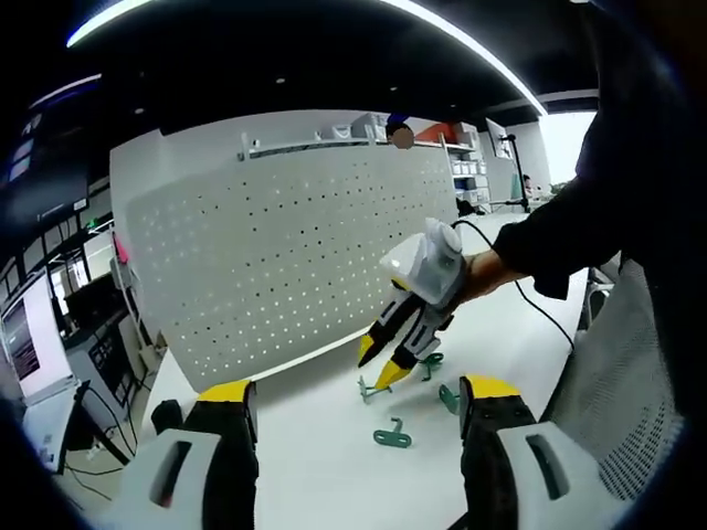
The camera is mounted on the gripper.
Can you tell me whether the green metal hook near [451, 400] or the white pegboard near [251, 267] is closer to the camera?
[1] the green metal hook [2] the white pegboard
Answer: 1
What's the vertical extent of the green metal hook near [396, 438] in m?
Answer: 0.019m
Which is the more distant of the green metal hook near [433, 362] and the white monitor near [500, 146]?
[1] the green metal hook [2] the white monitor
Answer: 2
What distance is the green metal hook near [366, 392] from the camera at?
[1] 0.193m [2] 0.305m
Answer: 2
